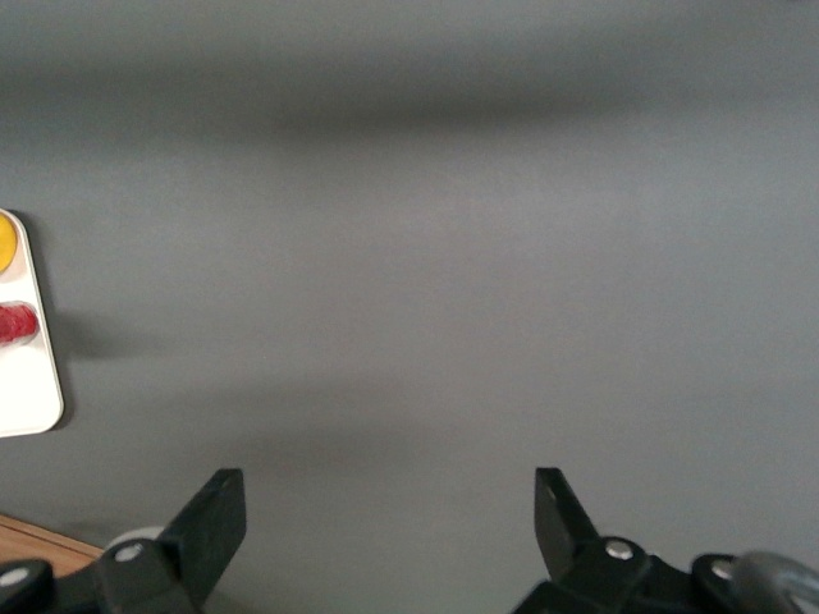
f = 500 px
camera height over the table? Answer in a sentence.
The camera is at 573 mm.
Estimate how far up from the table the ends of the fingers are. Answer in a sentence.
The drop is 425 mm.
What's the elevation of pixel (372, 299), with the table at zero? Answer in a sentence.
It's 0 mm up.
